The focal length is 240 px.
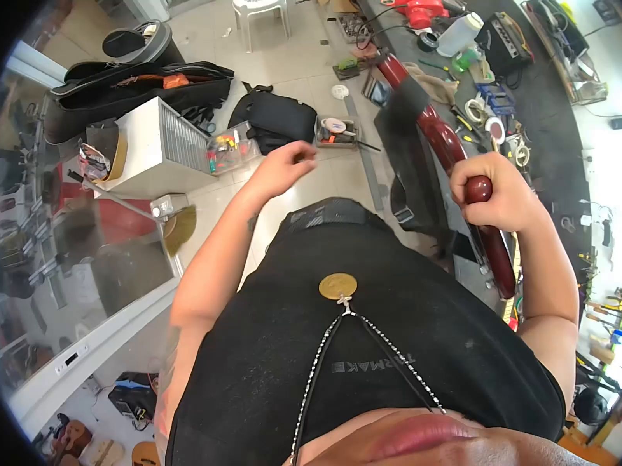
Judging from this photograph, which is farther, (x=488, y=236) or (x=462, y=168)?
(x=488, y=236)

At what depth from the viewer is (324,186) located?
4.752 feet

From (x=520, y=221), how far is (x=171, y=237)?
157.2cm

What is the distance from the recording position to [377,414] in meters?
0.126

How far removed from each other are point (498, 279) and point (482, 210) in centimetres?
20.3

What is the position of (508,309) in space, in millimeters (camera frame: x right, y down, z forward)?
(868, 349, 748)

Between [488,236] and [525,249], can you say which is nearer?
[525,249]

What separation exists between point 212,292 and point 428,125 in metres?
0.436

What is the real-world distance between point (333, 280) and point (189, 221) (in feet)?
4.529

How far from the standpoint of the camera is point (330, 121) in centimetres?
129.9

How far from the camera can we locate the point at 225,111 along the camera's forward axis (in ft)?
4.517

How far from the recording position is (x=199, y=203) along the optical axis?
1430 millimetres

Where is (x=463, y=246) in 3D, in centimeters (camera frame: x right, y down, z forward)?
(45.9, 4.2, 61.4)

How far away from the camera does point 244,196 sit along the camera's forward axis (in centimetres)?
39.5

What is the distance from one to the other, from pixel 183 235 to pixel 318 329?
55.97 inches

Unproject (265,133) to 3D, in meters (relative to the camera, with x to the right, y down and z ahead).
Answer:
(-0.283, -0.600, 1.345)

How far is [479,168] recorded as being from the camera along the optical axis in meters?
0.213

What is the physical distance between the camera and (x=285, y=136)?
133.1 centimetres

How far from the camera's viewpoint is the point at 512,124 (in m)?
0.697

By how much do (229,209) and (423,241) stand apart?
1.467 metres
